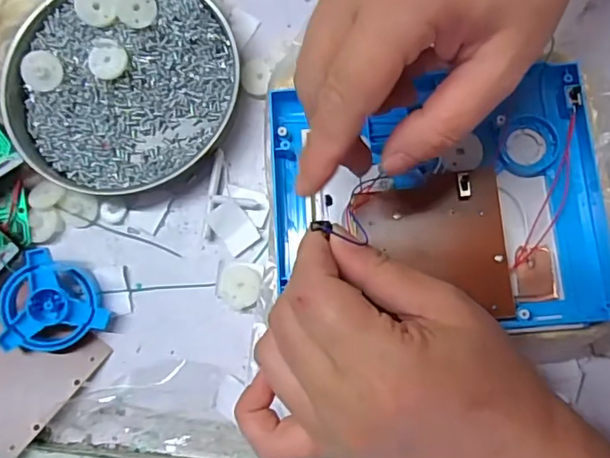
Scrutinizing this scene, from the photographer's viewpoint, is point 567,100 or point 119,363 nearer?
point 567,100

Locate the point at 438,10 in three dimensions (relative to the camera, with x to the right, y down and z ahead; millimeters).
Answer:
(43, -69, 164)

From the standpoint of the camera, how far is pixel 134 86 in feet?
1.103

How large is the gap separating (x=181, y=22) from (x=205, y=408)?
0.739ft

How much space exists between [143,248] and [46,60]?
0.126 metres

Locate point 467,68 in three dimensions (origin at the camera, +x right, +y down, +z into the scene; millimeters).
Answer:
(58, -57, 184)

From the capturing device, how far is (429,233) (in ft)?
0.864

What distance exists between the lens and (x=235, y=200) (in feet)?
1.038

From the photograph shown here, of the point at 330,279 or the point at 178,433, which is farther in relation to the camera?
the point at 178,433

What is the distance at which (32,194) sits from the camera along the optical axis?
33.3 cm

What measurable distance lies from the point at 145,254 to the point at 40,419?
0.329 ft

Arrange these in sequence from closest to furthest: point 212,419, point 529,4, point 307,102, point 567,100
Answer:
point 529,4
point 307,102
point 567,100
point 212,419

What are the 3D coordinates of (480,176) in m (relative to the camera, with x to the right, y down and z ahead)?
(0.088, -0.026, 0.259)

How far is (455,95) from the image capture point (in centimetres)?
18.8

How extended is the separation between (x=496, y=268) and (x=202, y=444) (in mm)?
186

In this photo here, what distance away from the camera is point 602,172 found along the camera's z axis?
0.846ft

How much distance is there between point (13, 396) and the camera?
31.0 cm

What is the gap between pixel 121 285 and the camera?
0.322 meters

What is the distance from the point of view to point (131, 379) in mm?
313

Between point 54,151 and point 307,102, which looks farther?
point 54,151

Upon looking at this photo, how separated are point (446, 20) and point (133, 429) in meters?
0.268

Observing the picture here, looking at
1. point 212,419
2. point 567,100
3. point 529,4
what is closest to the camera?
point 529,4

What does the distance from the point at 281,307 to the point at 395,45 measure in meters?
0.106
